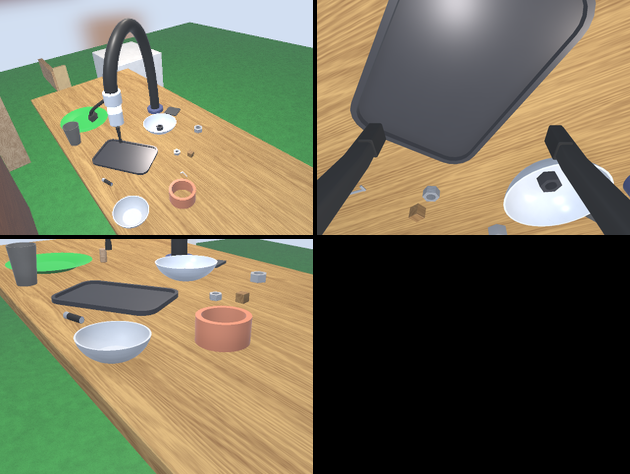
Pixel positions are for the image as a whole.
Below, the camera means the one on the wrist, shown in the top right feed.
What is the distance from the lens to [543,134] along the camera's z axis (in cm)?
29.7

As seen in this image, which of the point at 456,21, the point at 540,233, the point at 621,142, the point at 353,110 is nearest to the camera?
the point at 456,21

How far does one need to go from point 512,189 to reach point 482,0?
280 millimetres

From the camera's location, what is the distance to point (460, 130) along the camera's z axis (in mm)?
277

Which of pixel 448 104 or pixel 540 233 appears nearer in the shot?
pixel 448 104

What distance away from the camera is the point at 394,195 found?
357 millimetres

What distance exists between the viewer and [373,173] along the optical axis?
31.9 centimetres

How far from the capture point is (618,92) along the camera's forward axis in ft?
0.870

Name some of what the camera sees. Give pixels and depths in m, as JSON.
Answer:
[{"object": "bowl", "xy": [541, 204], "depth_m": 0.375}, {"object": "nut", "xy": [431, 190], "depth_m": 0.339}, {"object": "tray", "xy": [461, 69], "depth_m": 0.227}, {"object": "hex key", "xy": [359, 190], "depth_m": 0.337}, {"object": "cube", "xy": [417, 212], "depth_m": 0.360}]

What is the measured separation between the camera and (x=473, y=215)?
41.0cm

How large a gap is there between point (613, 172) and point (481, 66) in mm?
306

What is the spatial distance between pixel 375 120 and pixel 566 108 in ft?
0.828

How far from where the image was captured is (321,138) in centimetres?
27.1

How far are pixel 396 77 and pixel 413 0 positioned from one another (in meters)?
0.082

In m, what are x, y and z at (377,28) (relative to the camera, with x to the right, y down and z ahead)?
(-0.098, -0.090, 0.198)

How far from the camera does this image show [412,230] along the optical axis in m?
0.432

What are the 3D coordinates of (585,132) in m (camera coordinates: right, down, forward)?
(0.162, 0.021, 0.301)

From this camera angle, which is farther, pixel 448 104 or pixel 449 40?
pixel 448 104
